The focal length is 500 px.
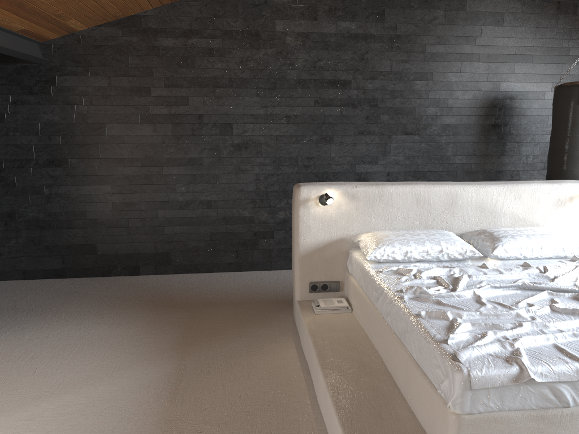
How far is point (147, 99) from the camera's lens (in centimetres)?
488

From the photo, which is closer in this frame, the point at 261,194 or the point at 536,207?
the point at 536,207

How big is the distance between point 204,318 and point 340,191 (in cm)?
152

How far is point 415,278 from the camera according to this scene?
315cm

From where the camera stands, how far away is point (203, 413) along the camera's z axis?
2.80 metres

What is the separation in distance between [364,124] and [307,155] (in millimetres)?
685

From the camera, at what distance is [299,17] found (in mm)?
4929

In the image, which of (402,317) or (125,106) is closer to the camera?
(402,317)

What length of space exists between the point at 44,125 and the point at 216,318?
8.32ft

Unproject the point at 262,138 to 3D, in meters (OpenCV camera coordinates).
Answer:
(-0.27, -0.79, 5.11)

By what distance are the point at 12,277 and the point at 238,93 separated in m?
2.93

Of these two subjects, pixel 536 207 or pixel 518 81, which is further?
pixel 518 81

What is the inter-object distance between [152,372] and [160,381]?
5.1 inches

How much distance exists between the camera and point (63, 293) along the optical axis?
15.4 feet

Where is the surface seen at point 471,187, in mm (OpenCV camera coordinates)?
(1436, -226, 3948)

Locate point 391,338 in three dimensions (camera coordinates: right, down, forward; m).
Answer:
(0.57, 0.69, 2.82)

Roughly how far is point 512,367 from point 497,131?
3.96 metres

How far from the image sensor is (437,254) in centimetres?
350

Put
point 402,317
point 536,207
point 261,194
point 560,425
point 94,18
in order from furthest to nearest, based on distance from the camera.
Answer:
point 261,194 > point 94,18 > point 536,207 > point 402,317 > point 560,425

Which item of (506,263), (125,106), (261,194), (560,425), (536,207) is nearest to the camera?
(560,425)

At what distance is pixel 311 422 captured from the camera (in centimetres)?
272

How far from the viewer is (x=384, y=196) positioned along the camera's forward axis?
3.87 metres

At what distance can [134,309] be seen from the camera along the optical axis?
4.30m
